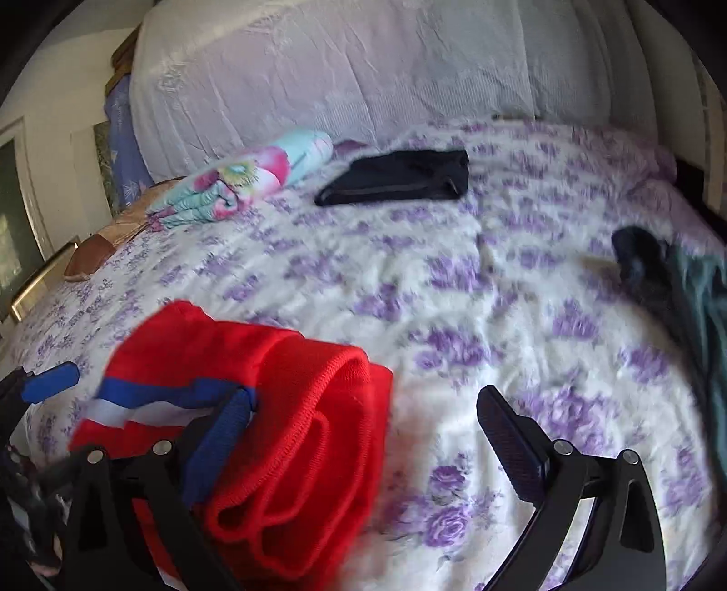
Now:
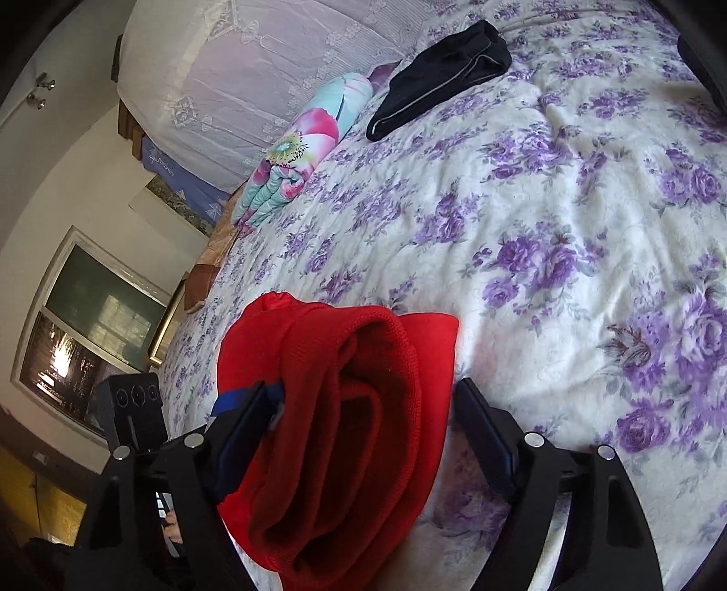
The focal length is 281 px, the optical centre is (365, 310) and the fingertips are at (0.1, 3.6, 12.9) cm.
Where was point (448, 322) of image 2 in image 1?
[390, 375]
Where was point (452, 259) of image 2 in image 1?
[389, 333]
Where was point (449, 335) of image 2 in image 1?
[387, 383]
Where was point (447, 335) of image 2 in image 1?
[386, 383]
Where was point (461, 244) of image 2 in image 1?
[397, 324]
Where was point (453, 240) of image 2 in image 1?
[389, 320]
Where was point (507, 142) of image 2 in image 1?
[446, 262]
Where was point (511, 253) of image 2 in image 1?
[438, 338]
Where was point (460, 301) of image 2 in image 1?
[396, 363]
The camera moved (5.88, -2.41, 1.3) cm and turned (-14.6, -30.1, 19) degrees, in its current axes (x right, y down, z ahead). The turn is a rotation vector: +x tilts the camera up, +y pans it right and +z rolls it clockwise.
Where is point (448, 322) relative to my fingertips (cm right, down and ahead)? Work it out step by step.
In image 1: (390, 375)
Lens distortion: small
With the camera's turn undone = (390, 375) rotated by (14.6, 30.1, -19) degrees = (571, 266)
Shift in x = 571 - 448 = 123 px
Pixels from centre = 571 - 365 = 206 px
Depth = (focal length · move right - pixels from centre · move ahead) / shift = (281 · 5.88 - 206 · 1.3) / 123 = (1652.28 - 267.8) / 123 = 1384.48 / 123 = 11.3 cm
Right of the camera = (x - centre x) · depth / focal length = (448 - 365) · 11.3 / 281 = 3.3 cm
Down from the camera = (y - centre y) · depth / focal length = (322 - 310) · 11.3 / 281 = 0.5 cm
From the fingertips = (right, down, depth) - fingertips = (3.3, 0.5, 11.3) - (0.1, 3.6, 12.9) = (3.2, -3.1, -1.6) cm
Would closing now pinch that exact spot? no
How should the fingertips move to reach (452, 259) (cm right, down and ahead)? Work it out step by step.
In image 1: (389, 333)
Lens distortion: small
With the camera's turn undone = (389, 333) rotated by (14.6, 30.1, -19) degrees = (556, 217)
Shift in x = 556 - 452 = 104 px
Pixels from centre = 556 - 365 = 191 px
Depth = (focal length · move right - pixels from centre · move ahead) / shift = (281 · 5.88 - 191 · 1.3) / 104 = (1652.28 - 248.3) / 104 = 1403.98 / 104 = 13.5 cm
Right of the camera ≈ 4.4 cm
Down from the camera ≈ -2.6 cm
From the fingertips = (right, down, depth) - fingertips = (4.4, -2.6, 13.5) - (0.1, 3.6, 12.9) = (4.3, -6.2, 0.6) cm
Would closing now pinch that exact spot? no
